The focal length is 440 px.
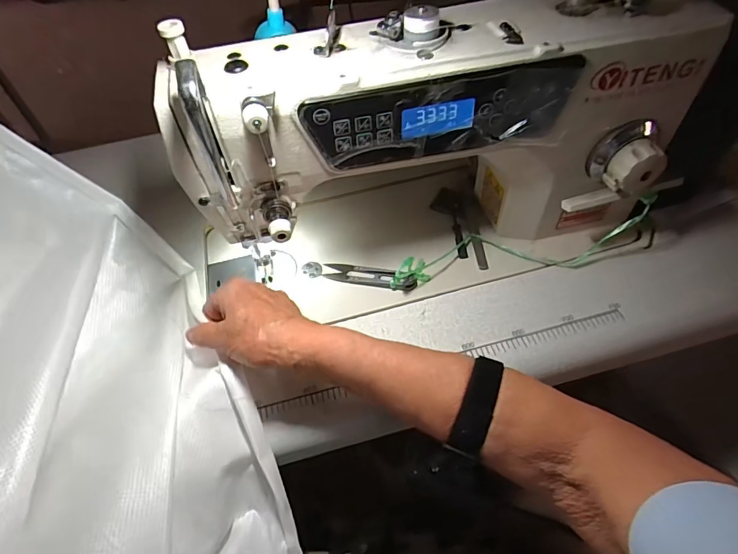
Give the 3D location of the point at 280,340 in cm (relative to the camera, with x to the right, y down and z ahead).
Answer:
(-6.6, 4.7, 32.7)

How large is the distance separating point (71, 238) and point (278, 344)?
236 millimetres

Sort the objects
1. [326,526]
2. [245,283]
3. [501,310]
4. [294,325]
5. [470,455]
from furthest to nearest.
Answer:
[326,526], [501,310], [245,283], [294,325], [470,455]

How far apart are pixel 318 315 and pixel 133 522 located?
21.9 cm

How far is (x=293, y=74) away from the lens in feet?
1.002

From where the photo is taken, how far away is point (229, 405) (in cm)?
35.3

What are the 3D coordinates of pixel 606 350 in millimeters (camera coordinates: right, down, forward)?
(215, 67, 401)

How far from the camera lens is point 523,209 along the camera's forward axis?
17.23 inches

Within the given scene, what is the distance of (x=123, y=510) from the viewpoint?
286 mm

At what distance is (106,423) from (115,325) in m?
0.114

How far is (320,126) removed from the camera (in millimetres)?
314

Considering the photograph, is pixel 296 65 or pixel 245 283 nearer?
pixel 296 65

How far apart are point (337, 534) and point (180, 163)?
416 millimetres

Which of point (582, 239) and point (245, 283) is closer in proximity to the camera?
point (245, 283)

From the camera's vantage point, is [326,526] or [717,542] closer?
[717,542]

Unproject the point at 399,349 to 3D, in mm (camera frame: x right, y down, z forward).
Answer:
(22, 53, 327)

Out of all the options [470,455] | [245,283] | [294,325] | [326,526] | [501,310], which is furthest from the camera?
[326,526]

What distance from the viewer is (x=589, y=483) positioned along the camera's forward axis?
0.263 m

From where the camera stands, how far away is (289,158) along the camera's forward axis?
33.5cm

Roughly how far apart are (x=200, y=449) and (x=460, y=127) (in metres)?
0.312

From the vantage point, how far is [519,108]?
331 mm

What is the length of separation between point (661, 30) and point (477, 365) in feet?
0.899

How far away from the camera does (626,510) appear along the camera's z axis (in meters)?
0.242
